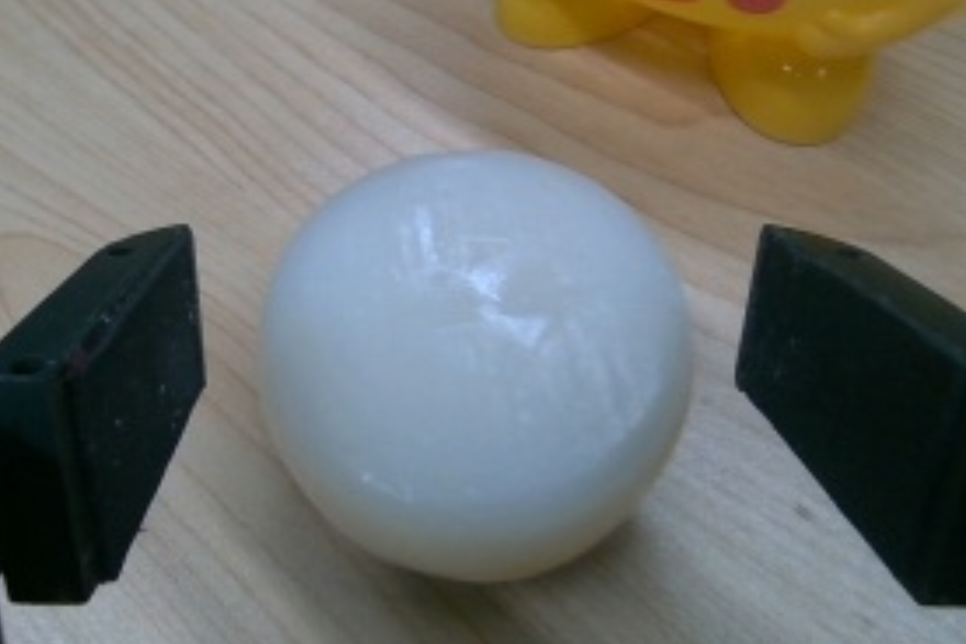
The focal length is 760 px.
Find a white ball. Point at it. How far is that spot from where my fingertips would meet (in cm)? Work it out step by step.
Where the fingertips would meet: at (468, 289), depth: about 11.2 cm
White ball: at (477, 358), depth: about 10.4 cm
Ahead = object depth - fingertip depth = 10.4 - 11.2 = -0.8 cm
Right of the fingertips: about 0.1 cm
Down from the fingertips: about 0.9 cm
Total distance = sqrt(ahead^2 + right^2 + down^2) = sqrt((-0.8)^2 + 0.1^2 + 0.9^2) = 1.2 cm
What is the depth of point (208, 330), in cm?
15.2
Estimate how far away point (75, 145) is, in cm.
18.1
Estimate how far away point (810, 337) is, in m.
0.08
